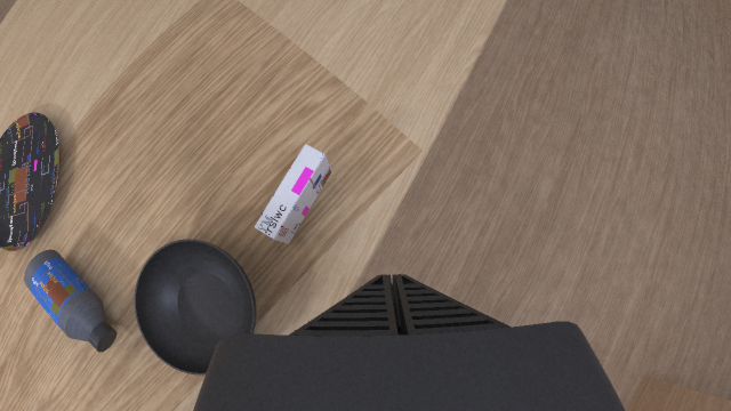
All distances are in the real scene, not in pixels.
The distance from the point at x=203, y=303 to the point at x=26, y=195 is 301 millimeters.
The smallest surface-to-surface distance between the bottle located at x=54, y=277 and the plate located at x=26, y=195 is 45 millimeters.
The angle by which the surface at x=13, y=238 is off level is 20°.
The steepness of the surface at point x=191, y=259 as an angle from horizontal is 35°.
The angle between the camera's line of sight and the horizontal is 81°.
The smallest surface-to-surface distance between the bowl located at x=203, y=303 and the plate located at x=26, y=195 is 173 millimeters.
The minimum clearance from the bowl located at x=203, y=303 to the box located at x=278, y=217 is 35 millimeters.
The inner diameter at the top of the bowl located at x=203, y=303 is 117 millimeters.
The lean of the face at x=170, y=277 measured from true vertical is 58°.
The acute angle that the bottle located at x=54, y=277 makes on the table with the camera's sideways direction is 32°.
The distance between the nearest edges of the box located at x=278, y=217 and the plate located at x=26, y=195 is 276 millimeters.
